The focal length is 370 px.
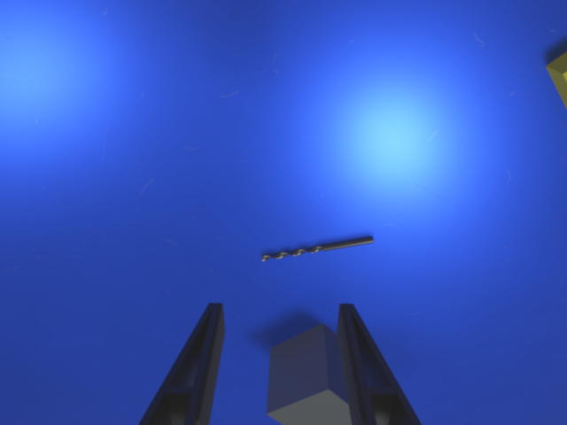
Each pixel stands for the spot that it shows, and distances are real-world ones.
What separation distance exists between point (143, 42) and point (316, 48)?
76 millimetres

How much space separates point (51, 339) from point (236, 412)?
168 mm

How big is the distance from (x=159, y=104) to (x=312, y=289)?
147 millimetres

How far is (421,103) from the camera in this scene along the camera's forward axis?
0.175 metres

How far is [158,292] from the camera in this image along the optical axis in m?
0.252

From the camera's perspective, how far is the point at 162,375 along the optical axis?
1.014 feet

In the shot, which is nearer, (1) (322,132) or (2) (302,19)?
(2) (302,19)

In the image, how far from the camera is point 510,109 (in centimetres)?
17.6

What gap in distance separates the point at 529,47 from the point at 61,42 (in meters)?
0.203

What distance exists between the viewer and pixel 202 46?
16.3 cm

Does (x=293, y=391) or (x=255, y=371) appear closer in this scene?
(x=293, y=391)

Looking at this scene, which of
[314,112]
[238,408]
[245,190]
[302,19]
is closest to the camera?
[302,19]

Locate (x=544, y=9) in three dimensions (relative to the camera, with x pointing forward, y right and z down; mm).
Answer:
(152, 106, -83)

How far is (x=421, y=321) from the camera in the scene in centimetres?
26.3

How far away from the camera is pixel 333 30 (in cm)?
15.8

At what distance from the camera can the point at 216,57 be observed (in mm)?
165

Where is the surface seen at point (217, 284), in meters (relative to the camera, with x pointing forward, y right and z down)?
(0.247, -0.044, 0.048)
